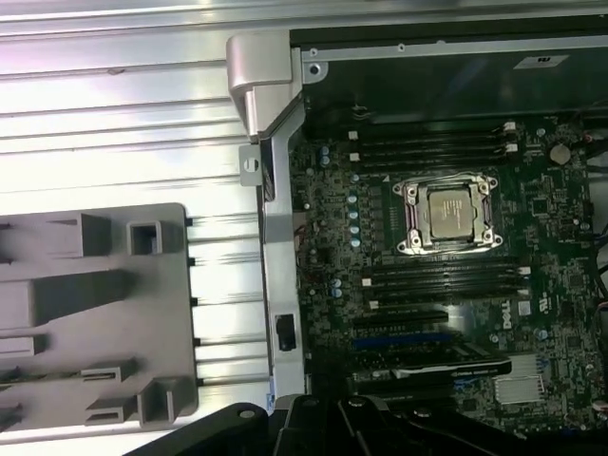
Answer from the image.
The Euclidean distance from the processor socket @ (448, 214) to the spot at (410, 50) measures 18 cm.
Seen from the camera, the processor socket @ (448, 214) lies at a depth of 35 cm.
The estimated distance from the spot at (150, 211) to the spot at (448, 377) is 30 cm.
